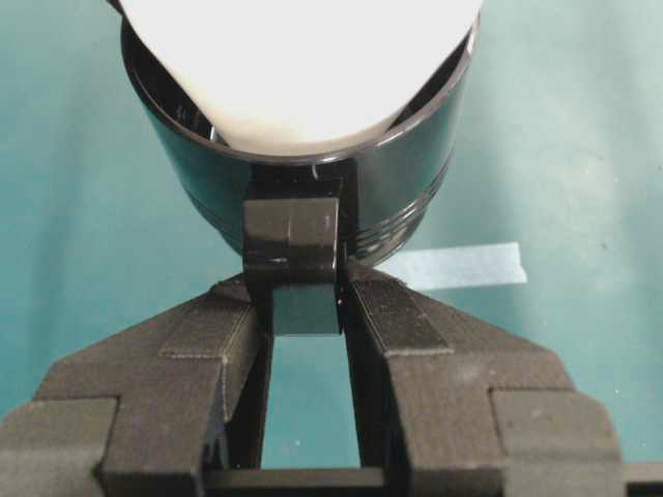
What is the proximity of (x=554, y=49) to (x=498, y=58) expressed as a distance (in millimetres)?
26

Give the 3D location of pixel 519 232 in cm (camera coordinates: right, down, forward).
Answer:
(8.3, -0.5, 27.3)

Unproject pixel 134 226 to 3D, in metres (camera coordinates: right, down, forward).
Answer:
(-0.085, -0.008, 0.300)

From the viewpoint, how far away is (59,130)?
32.7 cm

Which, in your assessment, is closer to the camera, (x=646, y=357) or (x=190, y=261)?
(x=646, y=357)

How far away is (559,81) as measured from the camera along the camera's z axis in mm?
297

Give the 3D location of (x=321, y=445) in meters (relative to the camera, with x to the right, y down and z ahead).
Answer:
(0.001, 0.077, 0.251)

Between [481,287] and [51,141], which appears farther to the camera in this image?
[51,141]

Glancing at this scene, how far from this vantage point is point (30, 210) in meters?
0.312

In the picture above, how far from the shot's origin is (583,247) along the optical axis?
0.267m

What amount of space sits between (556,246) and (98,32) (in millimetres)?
253

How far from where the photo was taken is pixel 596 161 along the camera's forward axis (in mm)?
280

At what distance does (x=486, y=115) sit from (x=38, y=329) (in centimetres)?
22.0

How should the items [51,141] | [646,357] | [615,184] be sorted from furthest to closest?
[51,141]
[615,184]
[646,357]

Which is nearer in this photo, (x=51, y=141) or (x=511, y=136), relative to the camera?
(x=511, y=136)

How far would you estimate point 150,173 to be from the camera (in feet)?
1.016

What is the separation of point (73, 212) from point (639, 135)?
0.256 meters

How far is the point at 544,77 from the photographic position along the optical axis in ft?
0.980

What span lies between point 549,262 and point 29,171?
24.4cm

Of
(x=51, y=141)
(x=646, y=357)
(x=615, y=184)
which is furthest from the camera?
(x=51, y=141)

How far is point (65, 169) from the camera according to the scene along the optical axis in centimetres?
31.8

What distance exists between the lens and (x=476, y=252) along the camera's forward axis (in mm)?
272
